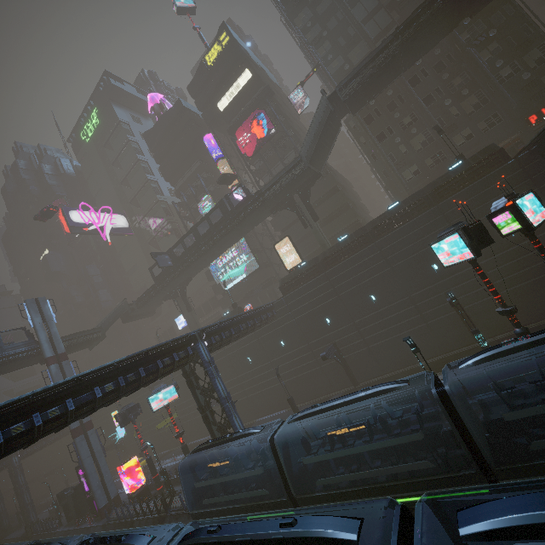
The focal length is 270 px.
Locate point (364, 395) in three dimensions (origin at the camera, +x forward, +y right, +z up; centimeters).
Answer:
(1179, 400, -532)

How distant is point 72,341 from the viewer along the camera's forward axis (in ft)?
122

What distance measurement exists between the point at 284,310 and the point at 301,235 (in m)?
14.5

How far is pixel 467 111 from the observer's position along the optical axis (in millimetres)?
31359

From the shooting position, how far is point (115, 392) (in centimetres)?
1603

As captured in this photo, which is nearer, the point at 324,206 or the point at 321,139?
the point at 321,139

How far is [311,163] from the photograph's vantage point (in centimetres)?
3098

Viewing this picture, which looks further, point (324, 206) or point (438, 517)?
point (324, 206)

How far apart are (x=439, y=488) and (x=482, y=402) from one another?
3.49 metres

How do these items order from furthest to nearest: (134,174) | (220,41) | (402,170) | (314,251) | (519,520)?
(134,174) → (220,41) → (314,251) → (402,170) → (519,520)

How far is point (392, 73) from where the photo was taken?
2797 centimetres

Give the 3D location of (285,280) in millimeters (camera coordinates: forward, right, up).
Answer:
(32562, 1577, -967)

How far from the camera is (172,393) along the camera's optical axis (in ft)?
85.4

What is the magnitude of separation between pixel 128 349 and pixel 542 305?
3202 inches

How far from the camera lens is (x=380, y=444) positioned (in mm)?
10836

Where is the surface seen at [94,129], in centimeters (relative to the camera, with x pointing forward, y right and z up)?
(7225, -4730, 3804)

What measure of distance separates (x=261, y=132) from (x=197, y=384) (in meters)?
36.4

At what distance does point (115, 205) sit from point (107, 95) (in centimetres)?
2716

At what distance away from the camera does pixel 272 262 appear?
45531 millimetres

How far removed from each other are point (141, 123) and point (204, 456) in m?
83.1

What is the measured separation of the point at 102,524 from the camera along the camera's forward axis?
28.5 metres

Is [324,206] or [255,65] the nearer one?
[324,206]

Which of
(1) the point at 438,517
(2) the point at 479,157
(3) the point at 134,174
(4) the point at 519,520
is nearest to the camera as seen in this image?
(4) the point at 519,520
